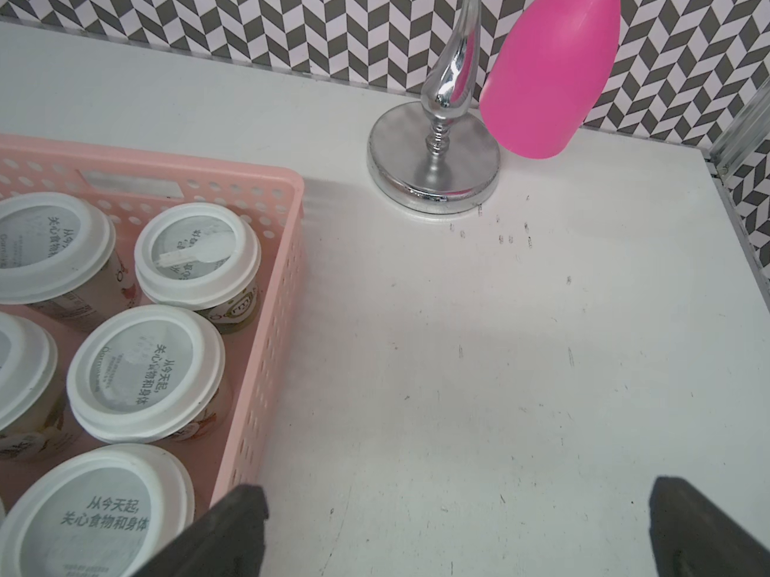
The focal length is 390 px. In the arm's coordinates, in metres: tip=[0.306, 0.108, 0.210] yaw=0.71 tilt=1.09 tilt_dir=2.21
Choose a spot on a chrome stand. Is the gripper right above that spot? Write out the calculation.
Chrome stand: at (433, 150)
Where the gripper would land: (394, 543)
Gap right in the picture ≈ 0.019 m
Gap up in the picture ≈ 0.328 m
Picture right, in the arm's axes = (cos(yaw), sin(yaw)) = (cos(0.71), sin(0.71)) = (0.758, 0.652)
Picture up, in the arm's axes = (-sin(yaw), cos(yaw)) = (-0.652, 0.758)
Move = gap right × picture right + gap up × picture up = 0.019 × (0.758, 0.652) + 0.328 × (-0.652, 0.758) = (-0.199, 0.261) m
New position = tip + move = (0.306, 0.108) + (-0.199, 0.261) = (0.107, 0.369) m
Length of the move = √((-0.199)² + 0.261²) = 0.328 m
Lined up (within 0.02 m)? 0.328 ≥ 0.02, so no
